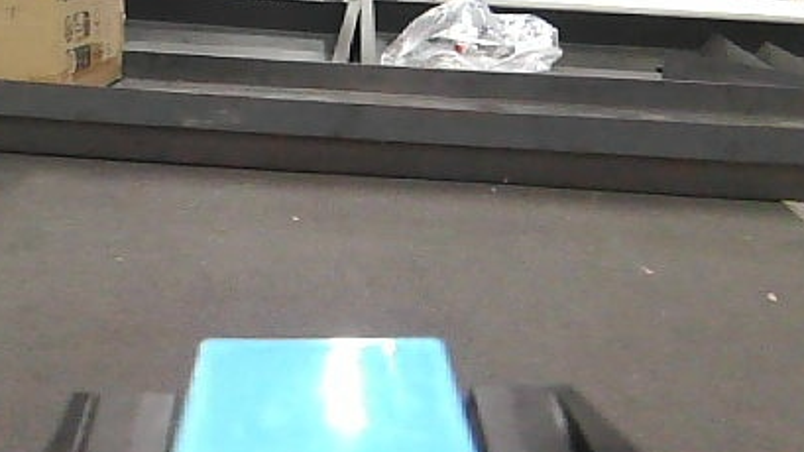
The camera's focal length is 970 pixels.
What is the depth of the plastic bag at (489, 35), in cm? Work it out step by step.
True size: about 25.3 cm
Edge pixels: (401, 32), (558, 38)
Size in pixels = sqrt((558 - 401)^2 + (38 - 32)^2) = 157 px
Depth = focal length * true size / size in pixels = 970 * 25.3 / 157 = 156.3 cm
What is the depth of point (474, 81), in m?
1.15
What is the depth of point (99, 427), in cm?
10.0
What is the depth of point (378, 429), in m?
0.10
